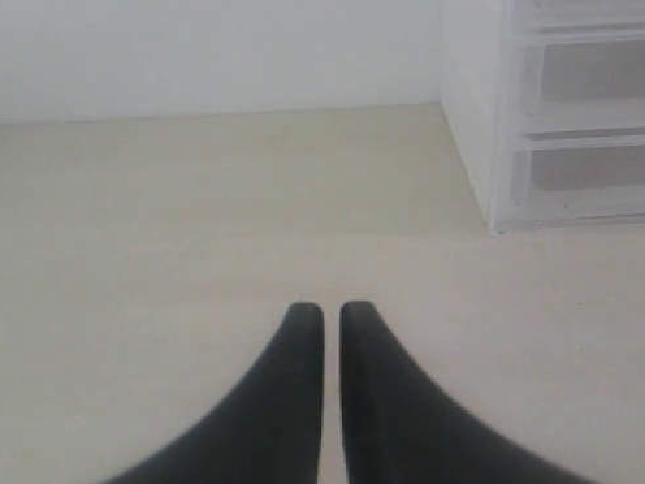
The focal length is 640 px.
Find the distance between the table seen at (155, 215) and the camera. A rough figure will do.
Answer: roughly 20 inches
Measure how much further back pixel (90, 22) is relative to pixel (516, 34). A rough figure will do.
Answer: roughly 9 inches
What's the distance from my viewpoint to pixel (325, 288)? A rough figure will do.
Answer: roughly 17 inches
